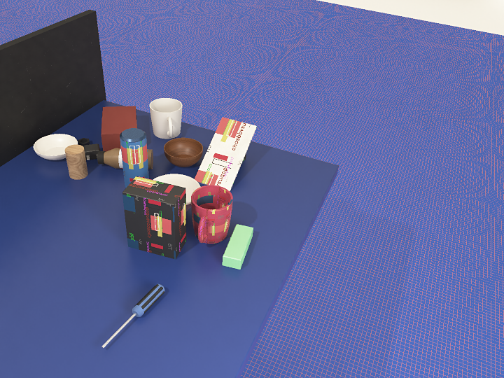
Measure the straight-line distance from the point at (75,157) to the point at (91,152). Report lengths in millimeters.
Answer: 90 mm
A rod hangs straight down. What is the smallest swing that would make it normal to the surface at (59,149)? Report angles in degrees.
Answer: 3 degrees
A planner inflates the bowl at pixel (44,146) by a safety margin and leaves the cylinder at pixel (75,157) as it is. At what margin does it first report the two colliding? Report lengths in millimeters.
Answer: 34 mm
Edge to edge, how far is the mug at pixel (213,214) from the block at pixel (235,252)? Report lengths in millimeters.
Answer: 12 mm
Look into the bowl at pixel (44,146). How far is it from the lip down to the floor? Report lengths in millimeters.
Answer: 24 mm
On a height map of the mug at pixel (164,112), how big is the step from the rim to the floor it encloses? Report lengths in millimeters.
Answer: 72 mm
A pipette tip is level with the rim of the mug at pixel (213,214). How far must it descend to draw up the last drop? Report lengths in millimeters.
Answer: 85 mm
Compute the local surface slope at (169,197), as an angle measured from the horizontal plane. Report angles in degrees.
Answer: 0 degrees
